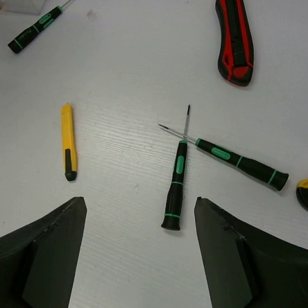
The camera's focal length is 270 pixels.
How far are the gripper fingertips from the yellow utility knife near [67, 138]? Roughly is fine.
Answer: 0.21 metres.
